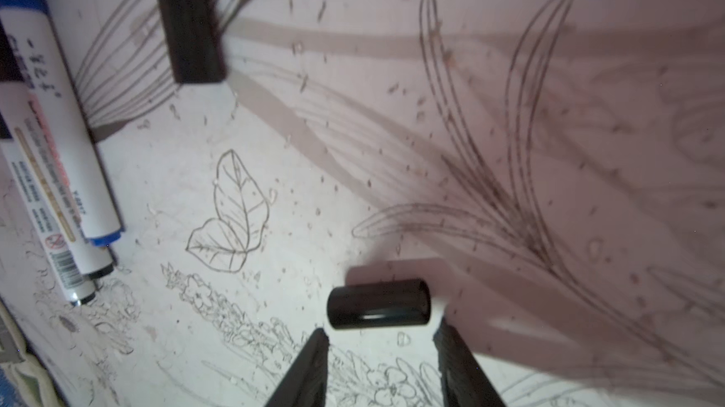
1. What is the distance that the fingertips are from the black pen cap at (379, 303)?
1.4 centimetres
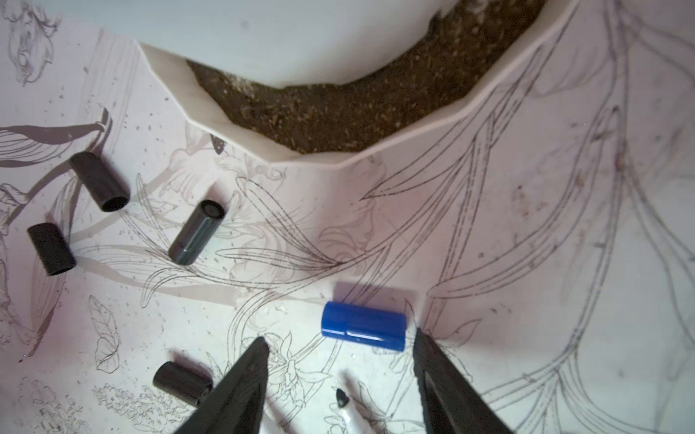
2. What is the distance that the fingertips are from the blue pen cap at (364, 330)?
1.3 centimetres
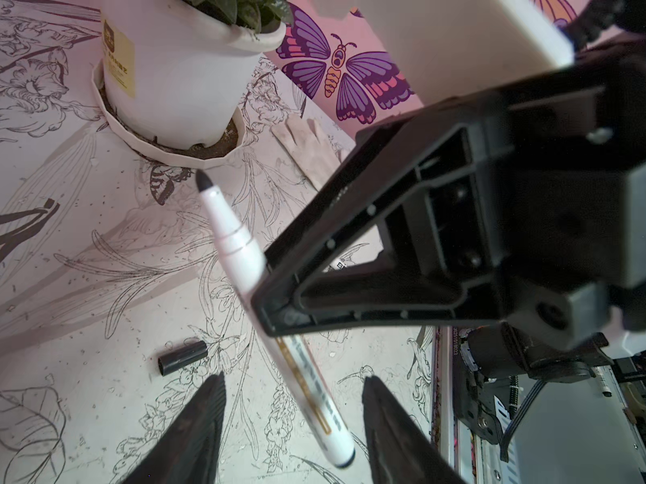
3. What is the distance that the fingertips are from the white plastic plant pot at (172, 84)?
25.3 centimetres
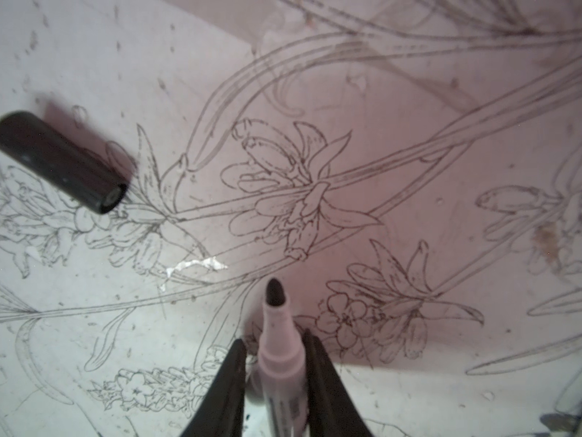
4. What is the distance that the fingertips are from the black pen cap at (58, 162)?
9.3 centimetres
